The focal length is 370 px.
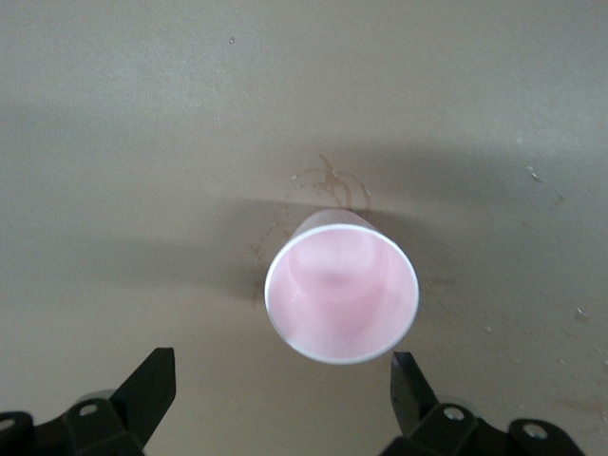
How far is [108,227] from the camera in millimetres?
265

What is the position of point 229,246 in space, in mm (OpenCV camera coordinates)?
(-56, 10, 267)

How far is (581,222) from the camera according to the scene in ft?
0.842

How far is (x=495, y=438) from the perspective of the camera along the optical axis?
0.331 ft

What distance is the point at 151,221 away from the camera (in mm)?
263

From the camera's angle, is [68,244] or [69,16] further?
[68,244]

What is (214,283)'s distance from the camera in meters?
0.276

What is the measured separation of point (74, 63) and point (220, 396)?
0.875 feet

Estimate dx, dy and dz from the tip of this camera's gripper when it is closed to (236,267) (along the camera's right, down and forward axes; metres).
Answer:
(-0.042, -0.036, 0.107)

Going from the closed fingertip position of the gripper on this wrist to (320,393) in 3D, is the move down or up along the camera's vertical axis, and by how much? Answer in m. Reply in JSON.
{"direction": "down", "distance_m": 0.071}

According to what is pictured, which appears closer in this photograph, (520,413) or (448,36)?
(448,36)

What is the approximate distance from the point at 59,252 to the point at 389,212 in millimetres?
244

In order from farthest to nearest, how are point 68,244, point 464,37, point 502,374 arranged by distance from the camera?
1. point 502,374
2. point 68,244
3. point 464,37

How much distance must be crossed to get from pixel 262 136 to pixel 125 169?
0.098m

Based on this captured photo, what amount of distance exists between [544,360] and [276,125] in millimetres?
273

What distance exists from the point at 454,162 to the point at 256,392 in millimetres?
235

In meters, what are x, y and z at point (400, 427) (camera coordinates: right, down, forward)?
(0.034, 0.072, 0.135)

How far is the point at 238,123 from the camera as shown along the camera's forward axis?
243mm

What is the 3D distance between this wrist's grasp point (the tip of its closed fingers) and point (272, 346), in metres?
0.130

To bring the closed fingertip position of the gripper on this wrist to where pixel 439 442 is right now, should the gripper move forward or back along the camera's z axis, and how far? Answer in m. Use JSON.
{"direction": "back", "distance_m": 0.073}

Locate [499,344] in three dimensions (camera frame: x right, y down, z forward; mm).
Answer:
(150, 88, 285)

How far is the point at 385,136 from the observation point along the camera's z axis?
0.243 metres

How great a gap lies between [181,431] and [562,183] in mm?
356

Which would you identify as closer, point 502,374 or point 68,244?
point 68,244

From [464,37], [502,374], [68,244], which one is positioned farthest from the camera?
[502,374]

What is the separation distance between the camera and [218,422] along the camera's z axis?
0.312 metres

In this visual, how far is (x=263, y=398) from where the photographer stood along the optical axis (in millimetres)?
304
